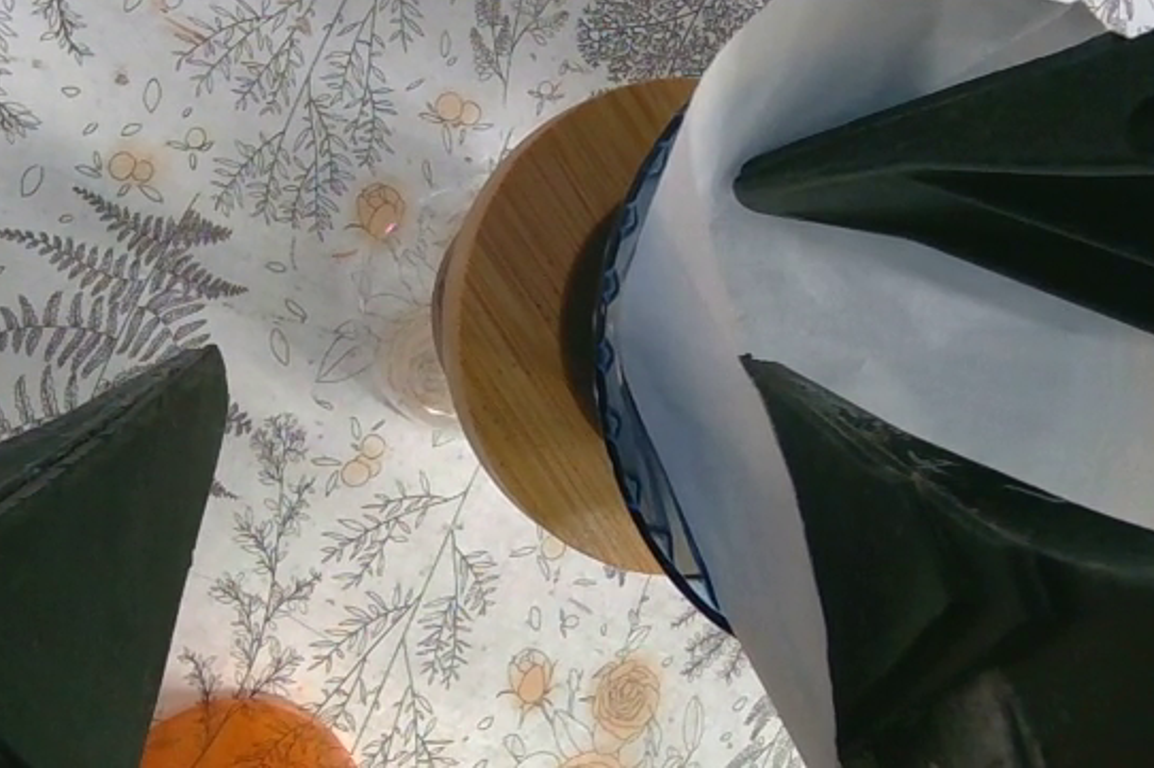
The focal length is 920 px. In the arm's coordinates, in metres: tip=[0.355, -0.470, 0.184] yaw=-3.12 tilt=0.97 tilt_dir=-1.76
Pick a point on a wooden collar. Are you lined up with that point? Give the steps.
Wooden collar: at (541, 362)
Spot straight below the gripper: (438, 375)
Gap right in the image ≈ 0.019 m
Gap up in the image ≈ 0.003 m
Image right, in the arm's axes = (cos(yaw), sin(yaw)) = (cos(-3.12), sin(-3.12)) = (-1.000, -0.022)
Image up, in the arm's axes = (-sin(yaw), cos(yaw)) = (0.022, -1.000)
Move = gap right * image right + gap up * image up = 0.019 * (-1.000, -0.022) + 0.003 * (0.022, -1.000) = (-0.019, -0.003) m
Goal = tip + move = (0.355, -0.470) + (-0.019, -0.003) = (0.336, -0.473) m
Distance to move = sqrt((-0.019)^2 + (-0.003)^2) = 0.019 m
Lined up (within 0.02 m)? 0.019 < 0.02, so yes
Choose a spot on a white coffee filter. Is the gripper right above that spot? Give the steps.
White coffee filter: at (899, 322)
Spot straight below the gripper: (438, 375)
Gap right in the image ≈ 0.068 m
Gap up in the image ≈ 0.011 m
Image right, in the arm's axes = (cos(yaw), sin(yaw)) = (cos(-3.12), sin(-3.12)) = (-1.000, -0.022)
Image up, in the arm's axes = (-sin(yaw), cos(yaw)) = (0.022, -1.000)
Move = gap right * image right + gap up * image up = 0.068 * (-1.000, -0.022) + 0.011 * (0.022, -1.000) = (-0.068, -0.012) m
Goal = tip + move = (0.355, -0.470) + (-0.068, -0.012) = (0.287, -0.482) m
Distance to move = sqrt((-0.068)^2 + (-0.012)^2) = 0.069 m
Lined up (within 0.02 m)? 0.069 >= 0.02, so no
